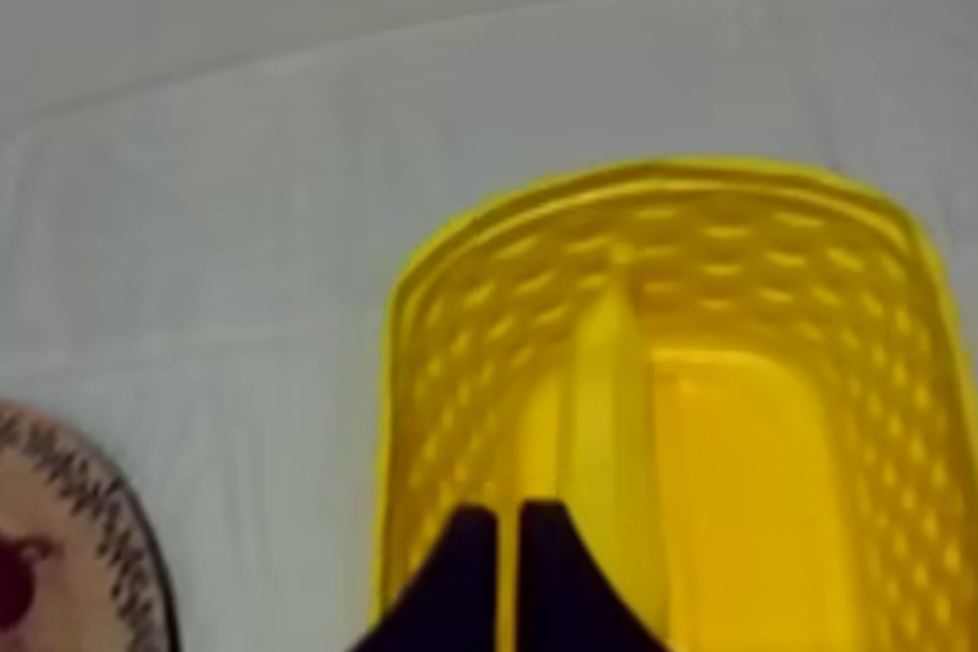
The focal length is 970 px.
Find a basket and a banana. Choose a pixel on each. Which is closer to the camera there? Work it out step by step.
Basket: at (932, 433), depth ~ 30.0 cm
Banana: at (608, 413), depth ~ 35.9 cm
Compare the depths: 30.0 < 35.9
Closer to the camera: basket
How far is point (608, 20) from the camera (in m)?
0.518
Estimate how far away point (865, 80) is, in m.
0.474
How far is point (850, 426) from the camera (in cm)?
36.2
